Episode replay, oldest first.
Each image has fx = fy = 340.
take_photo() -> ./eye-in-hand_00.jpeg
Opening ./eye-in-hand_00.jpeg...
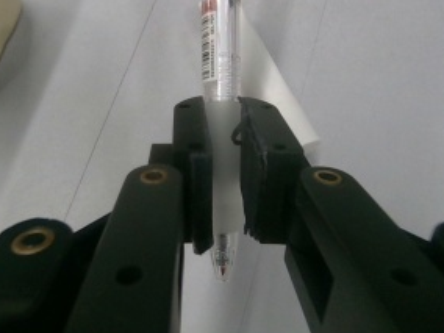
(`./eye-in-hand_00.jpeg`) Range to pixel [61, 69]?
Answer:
17.6 centimetres
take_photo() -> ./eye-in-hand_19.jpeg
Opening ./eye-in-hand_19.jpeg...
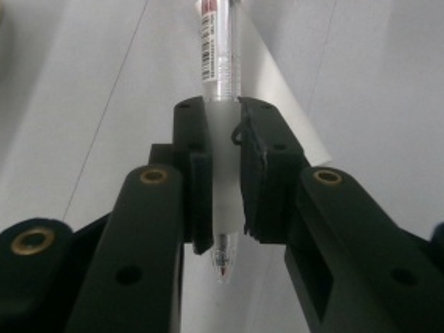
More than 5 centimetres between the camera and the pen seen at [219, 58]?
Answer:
Yes
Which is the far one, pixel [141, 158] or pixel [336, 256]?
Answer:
Pixel [141, 158]
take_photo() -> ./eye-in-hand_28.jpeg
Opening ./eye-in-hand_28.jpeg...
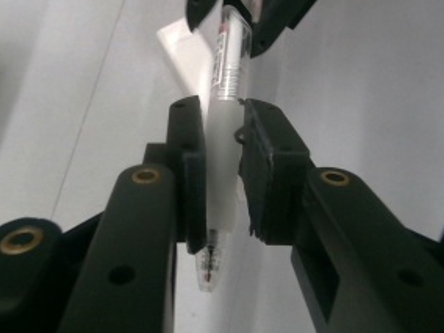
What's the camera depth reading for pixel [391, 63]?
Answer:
17.8 centimetres
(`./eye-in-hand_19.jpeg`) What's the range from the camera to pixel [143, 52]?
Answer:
16.5 centimetres
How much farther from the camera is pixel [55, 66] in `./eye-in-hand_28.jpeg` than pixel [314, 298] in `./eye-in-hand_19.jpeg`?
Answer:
10.0 centimetres
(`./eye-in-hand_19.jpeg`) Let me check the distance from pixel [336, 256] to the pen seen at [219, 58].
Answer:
5.9 centimetres
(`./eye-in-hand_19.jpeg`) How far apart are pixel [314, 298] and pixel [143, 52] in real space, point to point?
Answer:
13.8 centimetres
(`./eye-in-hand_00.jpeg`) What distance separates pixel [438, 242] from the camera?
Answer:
6.5 centimetres
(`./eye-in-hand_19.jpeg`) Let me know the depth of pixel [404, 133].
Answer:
15.7 centimetres
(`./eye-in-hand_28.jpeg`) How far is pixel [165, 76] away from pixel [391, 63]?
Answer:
11.6 centimetres
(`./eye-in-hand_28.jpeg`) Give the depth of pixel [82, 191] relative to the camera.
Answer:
16.0 centimetres
